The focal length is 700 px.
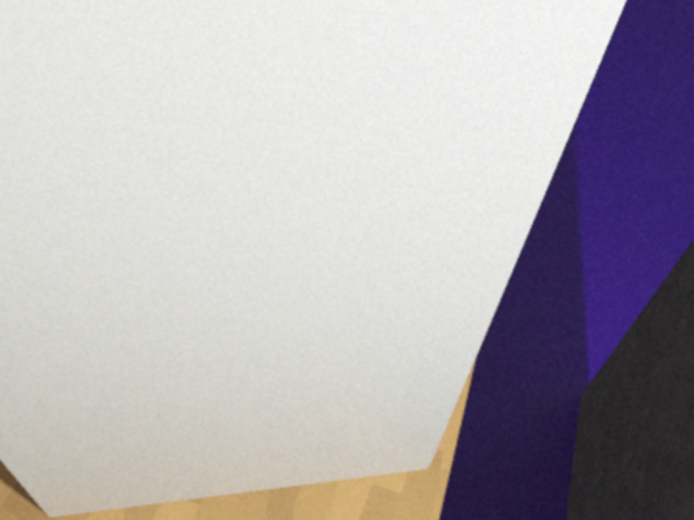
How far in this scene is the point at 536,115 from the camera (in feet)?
1.220

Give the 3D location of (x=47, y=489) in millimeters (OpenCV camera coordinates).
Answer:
(-284, 219, 635)

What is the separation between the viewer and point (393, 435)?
2.199 ft

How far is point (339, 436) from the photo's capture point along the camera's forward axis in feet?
2.139

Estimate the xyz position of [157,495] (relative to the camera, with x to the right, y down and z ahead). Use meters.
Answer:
(-0.193, 0.241, 0.693)

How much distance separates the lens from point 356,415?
62.1 centimetres

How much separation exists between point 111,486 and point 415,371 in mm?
321

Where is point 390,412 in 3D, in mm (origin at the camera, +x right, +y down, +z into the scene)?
(38, 135, 628)

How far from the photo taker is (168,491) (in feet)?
2.257

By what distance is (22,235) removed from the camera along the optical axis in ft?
1.196

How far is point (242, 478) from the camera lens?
2.278ft

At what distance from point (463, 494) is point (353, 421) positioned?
3.323ft

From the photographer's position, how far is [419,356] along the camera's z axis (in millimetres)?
555

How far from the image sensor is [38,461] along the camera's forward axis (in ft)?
1.920

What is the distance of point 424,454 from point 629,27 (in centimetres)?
238.3
